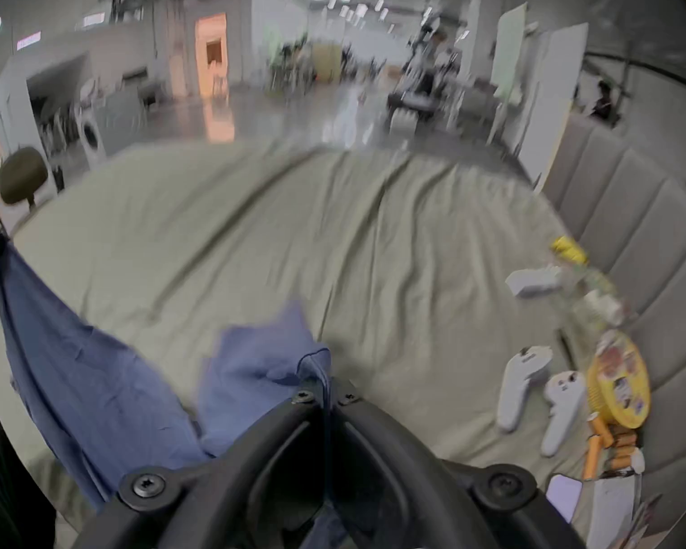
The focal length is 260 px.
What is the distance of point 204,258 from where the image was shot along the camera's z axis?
41.2cm

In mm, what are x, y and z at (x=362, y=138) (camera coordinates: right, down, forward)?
(222, -1468, 2509)

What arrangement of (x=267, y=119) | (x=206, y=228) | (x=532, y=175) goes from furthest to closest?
(x=267, y=119), (x=532, y=175), (x=206, y=228)

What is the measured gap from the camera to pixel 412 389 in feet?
0.968

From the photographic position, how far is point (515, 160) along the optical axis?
2.559 metres

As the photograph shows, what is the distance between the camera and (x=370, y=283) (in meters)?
0.406

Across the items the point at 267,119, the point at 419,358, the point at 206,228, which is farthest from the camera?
the point at 267,119

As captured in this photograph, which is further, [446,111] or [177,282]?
[446,111]

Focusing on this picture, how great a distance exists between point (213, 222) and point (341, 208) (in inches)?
10.86

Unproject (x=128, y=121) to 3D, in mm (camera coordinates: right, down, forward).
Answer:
(-2134, -1549, 1635)

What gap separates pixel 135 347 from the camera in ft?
0.925

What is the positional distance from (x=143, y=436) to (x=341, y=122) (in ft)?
11.528

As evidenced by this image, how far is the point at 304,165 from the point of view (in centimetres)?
68.3

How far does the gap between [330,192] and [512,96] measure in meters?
3.453

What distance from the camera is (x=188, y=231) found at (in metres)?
0.457

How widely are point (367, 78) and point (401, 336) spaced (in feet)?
23.061

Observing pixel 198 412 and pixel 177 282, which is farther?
pixel 177 282

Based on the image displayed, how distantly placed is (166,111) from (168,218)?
6444 millimetres

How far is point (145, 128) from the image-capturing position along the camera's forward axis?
6.211 ft

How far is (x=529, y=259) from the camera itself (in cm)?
48.0

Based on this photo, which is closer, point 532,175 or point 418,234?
point 418,234

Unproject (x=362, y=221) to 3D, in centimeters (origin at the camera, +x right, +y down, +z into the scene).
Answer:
(4.0, -10.9, 51.4)

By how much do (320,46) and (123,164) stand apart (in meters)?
6.528
